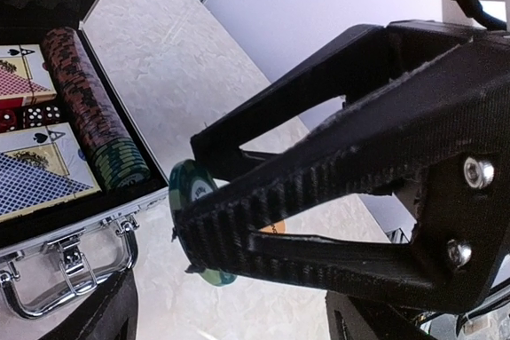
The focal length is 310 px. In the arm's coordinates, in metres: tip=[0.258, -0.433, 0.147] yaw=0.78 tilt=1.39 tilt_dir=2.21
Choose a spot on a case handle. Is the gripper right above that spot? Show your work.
Case handle: at (73, 263)
Where the gripper would land: (105, 339)
Offset right in the image ≈ -0.036 m
Offset up in the image ≈ 0.039 m
Image right, in the arm's axes = (cos(yaw), sin(yaw)) = (cos(0.78), sin(0.78)) = (0.711, 0.703)
Image up, in the arm's axes = (-sin(yaw), cos(yaw)) = (-0.703, 0.711)
Move = offset right × image right + offset up × image up = -0.036 × (0.711, 0.703) + 0.039 × (-0.703, 0.711) = (-0.053, 0.002) m
New position = tip + move = (0.258, -0.433) + (-0.053, 0.002) = (0.205, -0.431) m
Distance to move = √((-0.053)² + 0.002²) = 0.053 m
Lined up (within 0.02 m)? 0.053 ≥ 0.02, so no
